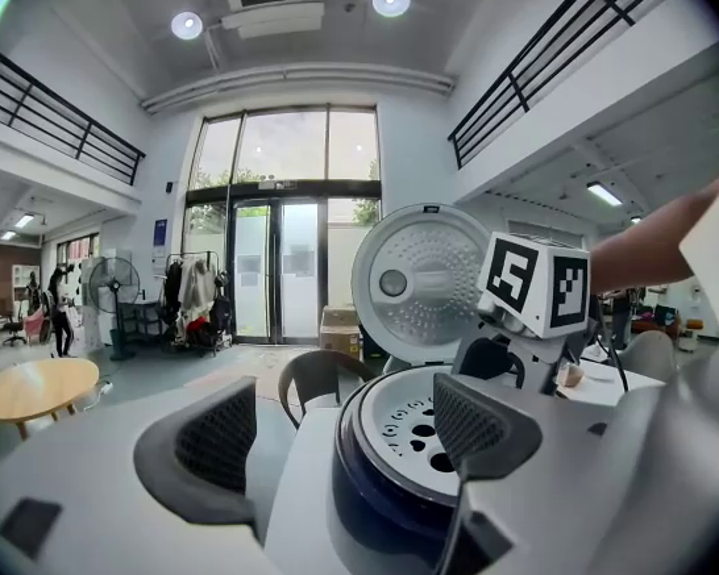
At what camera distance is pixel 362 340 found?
2.812 meters

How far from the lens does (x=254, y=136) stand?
3.023 m

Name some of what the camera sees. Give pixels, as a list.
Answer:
- cooker (393, 526)

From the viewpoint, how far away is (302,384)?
103.6 cm

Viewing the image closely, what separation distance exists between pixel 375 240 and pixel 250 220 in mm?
3498

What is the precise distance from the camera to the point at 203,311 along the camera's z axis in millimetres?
2598

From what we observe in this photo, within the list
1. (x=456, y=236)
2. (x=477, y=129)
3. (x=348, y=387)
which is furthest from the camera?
(x=477, y=129)

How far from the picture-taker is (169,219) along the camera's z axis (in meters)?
2.562

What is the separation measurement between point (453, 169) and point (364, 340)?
3.390 m

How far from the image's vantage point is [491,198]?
10.766 ft

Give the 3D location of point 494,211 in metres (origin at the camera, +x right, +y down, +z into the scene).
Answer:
(2.589, -1.435, 3.298)

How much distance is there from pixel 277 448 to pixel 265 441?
115 millimetres

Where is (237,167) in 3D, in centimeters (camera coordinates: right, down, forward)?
(-225.0, -223.0, 300.6)

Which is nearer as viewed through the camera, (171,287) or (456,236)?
(456,236)

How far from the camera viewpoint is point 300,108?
3.087 meters

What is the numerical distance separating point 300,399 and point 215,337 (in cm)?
244.4

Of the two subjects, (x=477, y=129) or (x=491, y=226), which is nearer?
(x=477, y=129)

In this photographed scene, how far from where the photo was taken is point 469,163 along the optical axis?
8.419 ft
